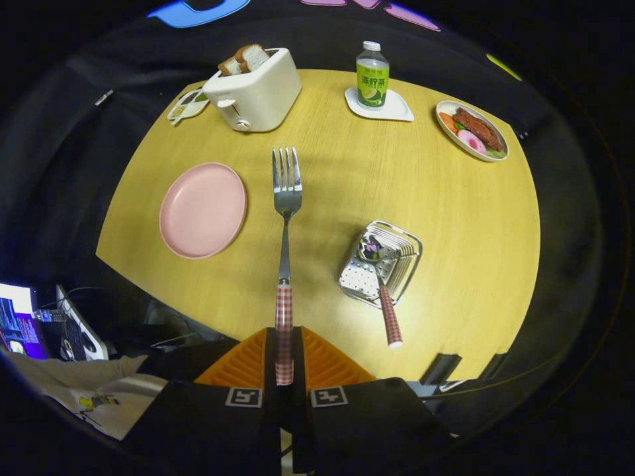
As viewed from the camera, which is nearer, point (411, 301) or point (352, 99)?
point (411, 301)

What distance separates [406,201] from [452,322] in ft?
0.83

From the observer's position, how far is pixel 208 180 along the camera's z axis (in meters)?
0.39

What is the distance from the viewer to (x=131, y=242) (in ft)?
1.27

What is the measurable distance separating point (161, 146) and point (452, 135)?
0.74 m

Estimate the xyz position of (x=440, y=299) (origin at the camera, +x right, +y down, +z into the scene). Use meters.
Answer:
(0.206, 0.111, 0.303)

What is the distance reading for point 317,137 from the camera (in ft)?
1.29

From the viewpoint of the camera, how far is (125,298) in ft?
2.85

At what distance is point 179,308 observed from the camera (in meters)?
0.34

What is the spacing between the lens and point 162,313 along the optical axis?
1089mm

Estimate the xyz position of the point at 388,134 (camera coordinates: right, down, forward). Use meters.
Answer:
(0.152, -0.240, 0.380)

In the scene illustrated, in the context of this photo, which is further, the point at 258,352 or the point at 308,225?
the point at 308,225

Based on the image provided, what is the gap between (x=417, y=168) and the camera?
0.36 meters

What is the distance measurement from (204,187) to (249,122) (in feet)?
0.58

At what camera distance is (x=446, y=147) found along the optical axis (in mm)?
363

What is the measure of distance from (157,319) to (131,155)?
3.983ft
